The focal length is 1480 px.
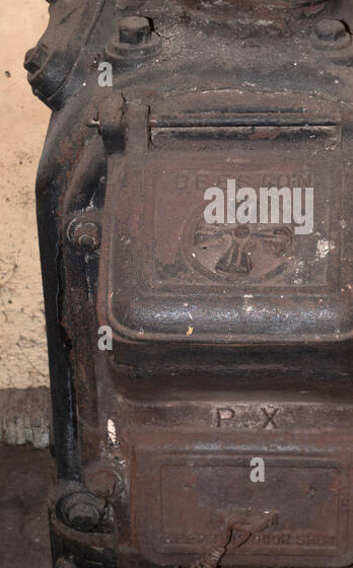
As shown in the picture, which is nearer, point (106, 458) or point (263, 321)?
point (263, 321)

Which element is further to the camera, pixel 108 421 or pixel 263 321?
pixel 108 421

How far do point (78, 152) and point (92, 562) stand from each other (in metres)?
0.76

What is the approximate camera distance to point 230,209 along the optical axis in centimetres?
227

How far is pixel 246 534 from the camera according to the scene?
8.16ft

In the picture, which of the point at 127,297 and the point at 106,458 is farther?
the point at 106,458

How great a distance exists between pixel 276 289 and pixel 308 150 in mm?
257

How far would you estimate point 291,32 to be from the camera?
8.09 ft

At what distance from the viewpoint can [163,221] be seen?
7.46ft

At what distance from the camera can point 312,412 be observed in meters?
2.47

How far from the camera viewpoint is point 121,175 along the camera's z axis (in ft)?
7.65

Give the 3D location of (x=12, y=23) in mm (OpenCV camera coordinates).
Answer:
(-344, -547, 3133)

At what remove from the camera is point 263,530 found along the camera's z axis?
98.8 inches

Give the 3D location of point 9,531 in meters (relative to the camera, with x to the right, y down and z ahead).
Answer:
(-0.37, 0.55, 3.34)

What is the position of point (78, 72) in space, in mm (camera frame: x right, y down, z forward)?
(-165, -356, 2506)

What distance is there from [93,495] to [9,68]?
3.35 feet

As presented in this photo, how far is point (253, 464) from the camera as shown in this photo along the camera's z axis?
245 cm

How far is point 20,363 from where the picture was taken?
11.8ft

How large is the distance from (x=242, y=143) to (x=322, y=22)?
261 mm

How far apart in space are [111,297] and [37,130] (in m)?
1.11

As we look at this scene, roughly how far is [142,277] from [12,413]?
0.85 m
